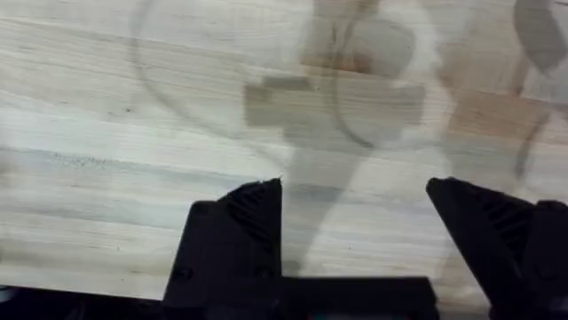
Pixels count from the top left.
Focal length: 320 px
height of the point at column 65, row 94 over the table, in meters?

0.000 m

